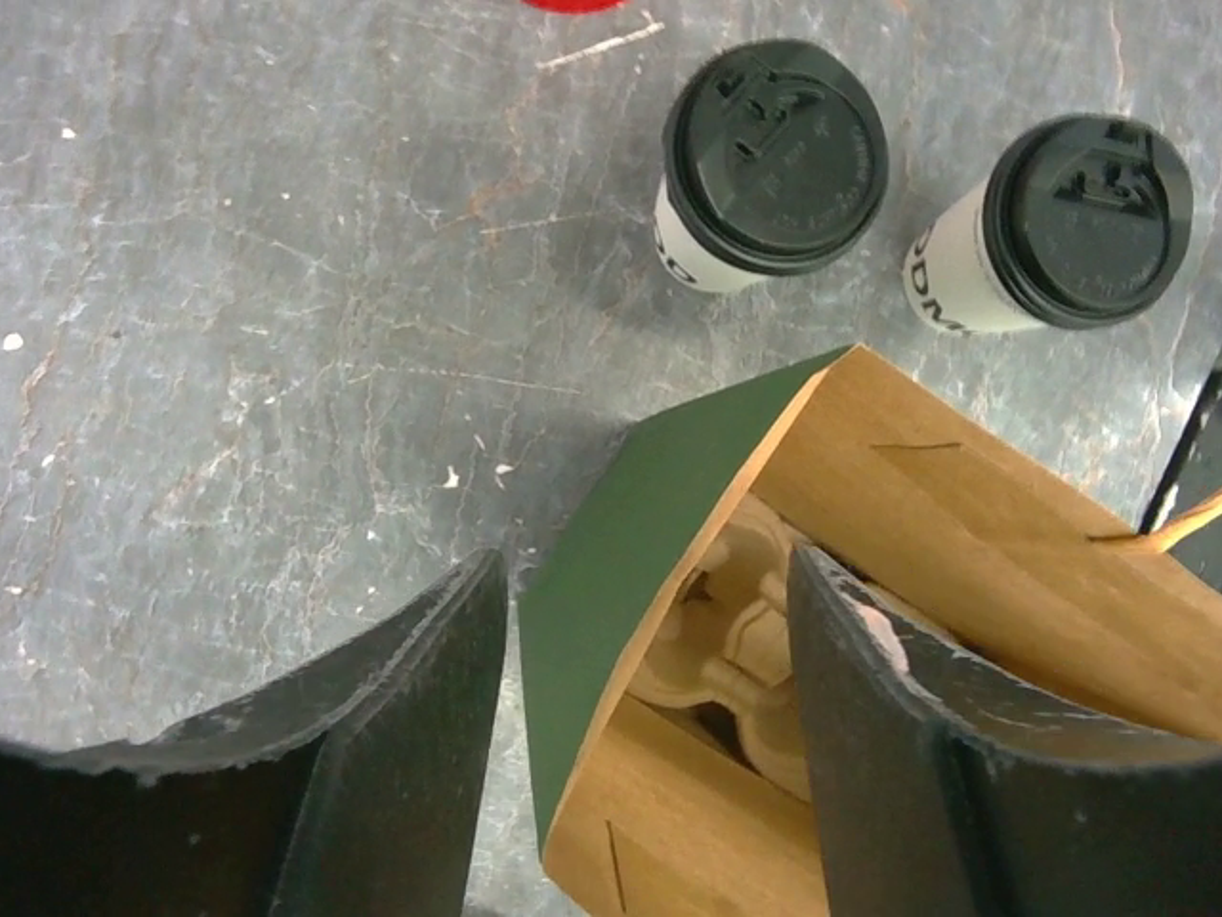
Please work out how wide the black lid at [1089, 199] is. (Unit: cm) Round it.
Approximately 9cm.
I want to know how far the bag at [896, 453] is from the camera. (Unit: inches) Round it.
Roughly 8in.
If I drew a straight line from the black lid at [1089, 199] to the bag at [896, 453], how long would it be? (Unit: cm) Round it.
I get 21cm.
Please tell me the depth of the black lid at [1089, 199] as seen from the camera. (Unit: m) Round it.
Approximately 0.33m.
